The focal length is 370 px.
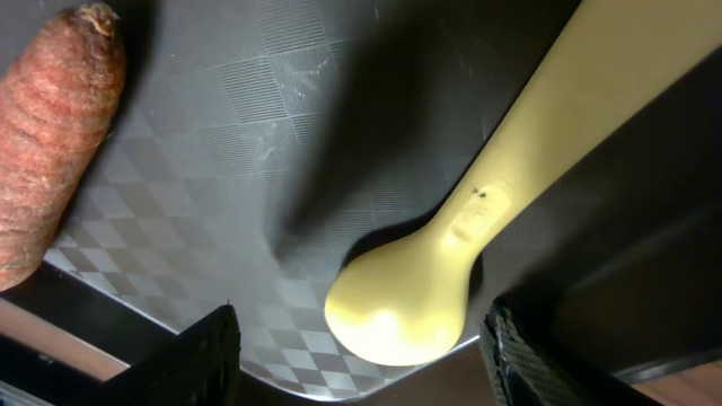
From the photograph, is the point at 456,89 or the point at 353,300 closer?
the point at 456,89

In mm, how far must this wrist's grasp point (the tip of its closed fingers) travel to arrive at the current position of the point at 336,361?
41

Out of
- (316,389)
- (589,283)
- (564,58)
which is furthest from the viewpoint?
(316,389)

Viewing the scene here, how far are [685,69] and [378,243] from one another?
65mm

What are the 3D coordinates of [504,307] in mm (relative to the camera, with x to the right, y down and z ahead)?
(35, 25, 86)

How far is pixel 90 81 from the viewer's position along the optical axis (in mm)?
76

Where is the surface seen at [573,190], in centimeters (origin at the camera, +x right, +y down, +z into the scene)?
(4.2, -0.2, 7.1)

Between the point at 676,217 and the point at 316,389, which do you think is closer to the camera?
the point at 676,217

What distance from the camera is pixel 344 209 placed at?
0.09 metres

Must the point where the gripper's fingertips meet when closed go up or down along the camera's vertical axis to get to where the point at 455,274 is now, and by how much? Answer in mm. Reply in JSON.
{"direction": "up", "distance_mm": 18}

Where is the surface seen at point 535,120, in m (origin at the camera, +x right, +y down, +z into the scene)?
(0.031, -0.014, 0.064)

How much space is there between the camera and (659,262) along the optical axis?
0.07 m

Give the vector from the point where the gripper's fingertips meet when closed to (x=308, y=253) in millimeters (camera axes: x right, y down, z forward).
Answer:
(-13, -21, 5)

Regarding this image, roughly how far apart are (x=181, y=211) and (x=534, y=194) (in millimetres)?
90

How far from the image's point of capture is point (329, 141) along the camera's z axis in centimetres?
7.8

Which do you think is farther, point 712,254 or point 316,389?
point 316,389

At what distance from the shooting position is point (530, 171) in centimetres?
7.0

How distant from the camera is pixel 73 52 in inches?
2.86

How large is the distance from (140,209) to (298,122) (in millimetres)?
63

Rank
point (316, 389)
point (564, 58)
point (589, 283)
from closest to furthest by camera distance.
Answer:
point (564, 58) → point (589, 283) → point (316, 389)

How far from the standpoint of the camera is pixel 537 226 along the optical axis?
0.08m

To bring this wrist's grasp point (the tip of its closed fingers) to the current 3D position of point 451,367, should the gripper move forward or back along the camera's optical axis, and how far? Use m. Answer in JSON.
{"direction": "forward", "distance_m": 0.019}

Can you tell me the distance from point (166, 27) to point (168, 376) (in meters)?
0.07

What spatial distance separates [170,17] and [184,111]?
1.9 centimetres

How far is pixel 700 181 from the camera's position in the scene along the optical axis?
64mm

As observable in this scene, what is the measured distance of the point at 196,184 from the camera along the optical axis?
0.10 metres
